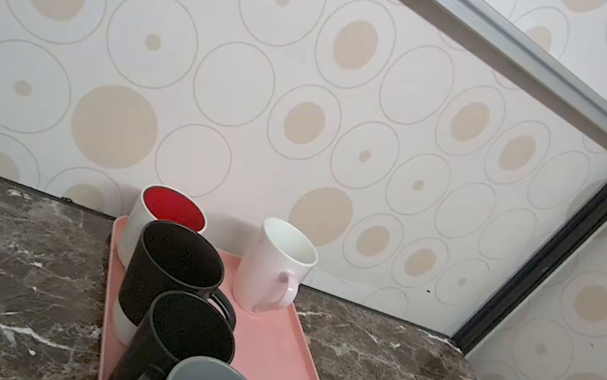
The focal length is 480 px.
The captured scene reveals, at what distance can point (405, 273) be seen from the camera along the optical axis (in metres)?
0.876

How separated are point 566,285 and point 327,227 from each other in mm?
450

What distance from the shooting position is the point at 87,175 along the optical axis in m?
0.600

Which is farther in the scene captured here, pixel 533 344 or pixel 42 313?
pixel 533 344

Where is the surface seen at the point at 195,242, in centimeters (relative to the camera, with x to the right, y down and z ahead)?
(-11.5, 5.1, 48.5)

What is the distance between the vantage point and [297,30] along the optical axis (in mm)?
597

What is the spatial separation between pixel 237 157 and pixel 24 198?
0.275m

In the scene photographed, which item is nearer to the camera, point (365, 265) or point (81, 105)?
point (81, 105)

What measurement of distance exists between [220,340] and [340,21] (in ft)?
1.267

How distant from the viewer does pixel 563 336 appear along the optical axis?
88.0 cm

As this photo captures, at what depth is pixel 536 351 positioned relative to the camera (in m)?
0.904

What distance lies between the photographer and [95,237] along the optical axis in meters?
0.548

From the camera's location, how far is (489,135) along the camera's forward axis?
30.14 inches

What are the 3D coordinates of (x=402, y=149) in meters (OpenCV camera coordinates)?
(0.138, -0.053, 0.736)

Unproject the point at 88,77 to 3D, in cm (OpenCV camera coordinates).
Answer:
(-25.5, -12.3, 54.4)

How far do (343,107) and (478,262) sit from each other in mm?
418

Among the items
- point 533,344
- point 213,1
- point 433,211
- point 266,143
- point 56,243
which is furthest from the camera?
point 533,344

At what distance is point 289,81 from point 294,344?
1.038ft

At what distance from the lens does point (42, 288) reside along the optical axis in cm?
44.3

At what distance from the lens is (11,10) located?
484 millimetres

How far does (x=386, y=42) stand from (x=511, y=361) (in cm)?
61.7

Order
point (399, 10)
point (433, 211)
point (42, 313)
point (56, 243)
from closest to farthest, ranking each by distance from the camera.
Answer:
point (42, 313)
point (56, 243)
point (399, 10)
point (433, 211)

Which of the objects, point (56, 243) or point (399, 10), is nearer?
point (56, 243)
